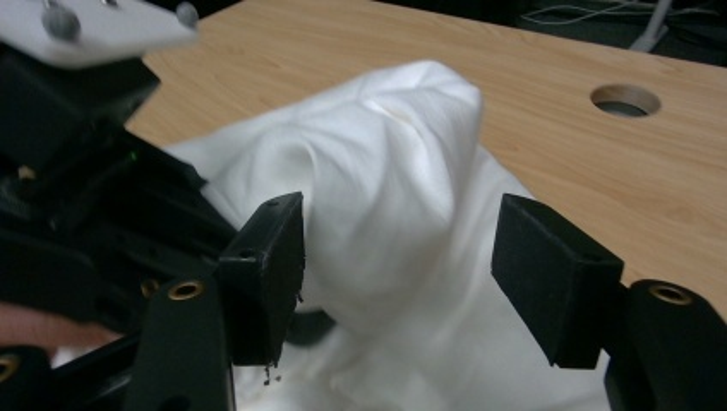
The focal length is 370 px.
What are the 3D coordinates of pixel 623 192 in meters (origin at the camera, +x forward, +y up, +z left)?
(0.238, 0.009, -0.168)

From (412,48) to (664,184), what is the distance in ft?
0.90

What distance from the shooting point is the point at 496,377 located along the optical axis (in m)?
0.17

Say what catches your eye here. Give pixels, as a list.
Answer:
- cloth [403, 172]

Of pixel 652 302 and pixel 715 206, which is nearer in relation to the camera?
pixel 652 302

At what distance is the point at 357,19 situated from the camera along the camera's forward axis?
1.609ft

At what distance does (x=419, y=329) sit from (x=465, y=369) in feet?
0.09

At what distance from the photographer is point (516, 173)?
0.26 metres

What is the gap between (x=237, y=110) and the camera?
364mm

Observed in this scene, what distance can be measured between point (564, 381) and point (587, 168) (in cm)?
15.3

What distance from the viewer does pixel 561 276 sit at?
0.07 metres

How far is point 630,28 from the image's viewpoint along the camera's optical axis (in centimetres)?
165.0

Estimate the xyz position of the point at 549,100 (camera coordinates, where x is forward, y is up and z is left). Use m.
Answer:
(0.316, 0.091, -0.160)

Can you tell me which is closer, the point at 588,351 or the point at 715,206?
the point at 588,351

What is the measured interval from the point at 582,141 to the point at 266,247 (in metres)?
0.28

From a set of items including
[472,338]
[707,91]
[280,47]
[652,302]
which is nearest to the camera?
[652,302]

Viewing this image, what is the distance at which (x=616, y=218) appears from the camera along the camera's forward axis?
0.23 metres

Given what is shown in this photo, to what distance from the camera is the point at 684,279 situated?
19.4 cm
